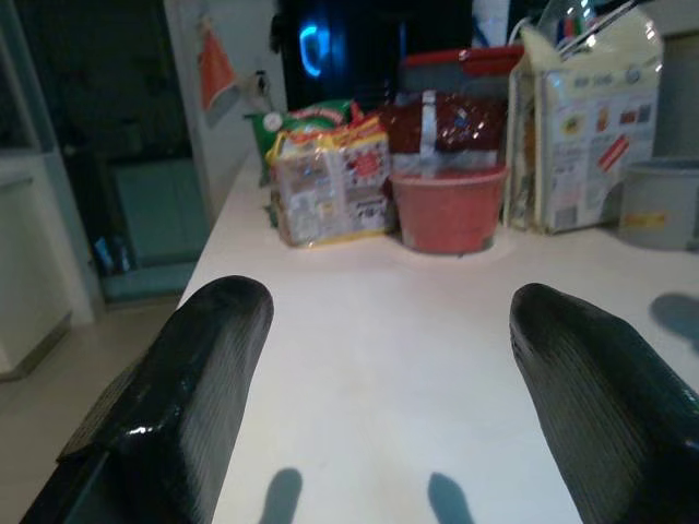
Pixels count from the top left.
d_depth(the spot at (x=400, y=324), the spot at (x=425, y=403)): 0.091 m
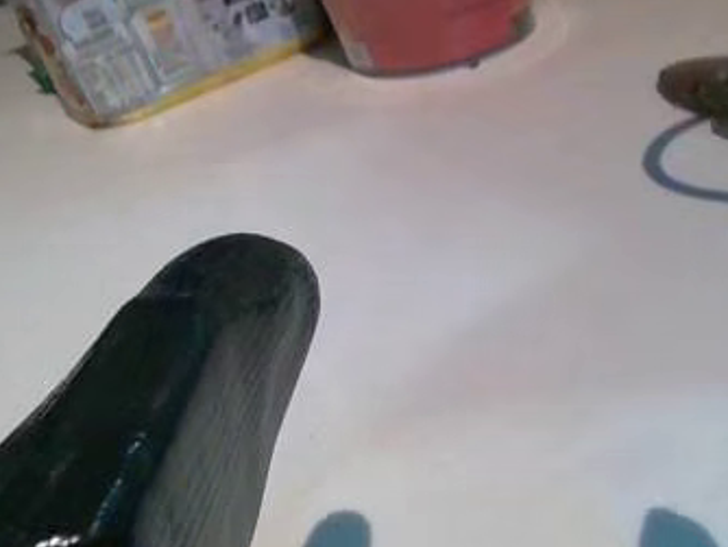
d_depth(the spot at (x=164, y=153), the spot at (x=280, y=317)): 0.337 m
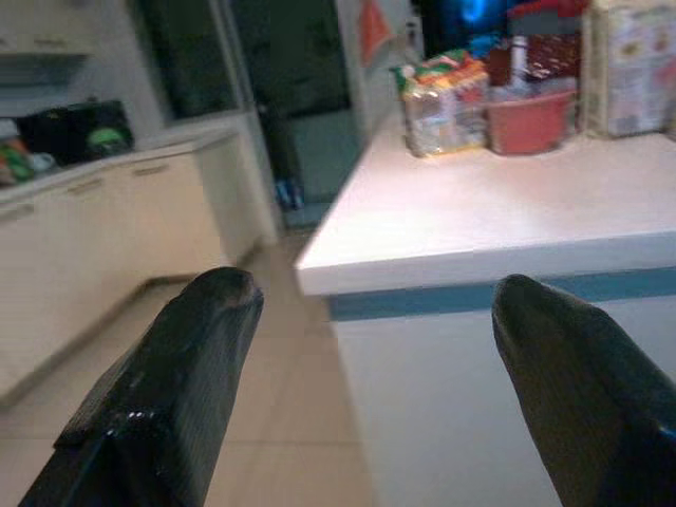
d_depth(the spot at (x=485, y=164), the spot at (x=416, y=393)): 0.172 m
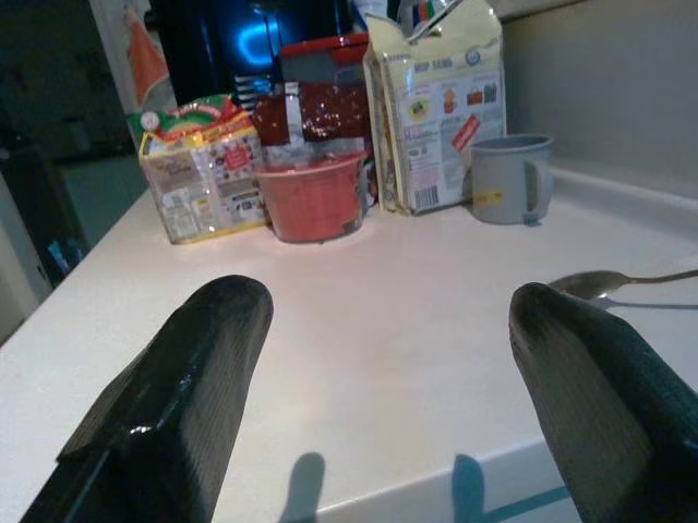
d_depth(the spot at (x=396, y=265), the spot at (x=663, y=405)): 0.349 m
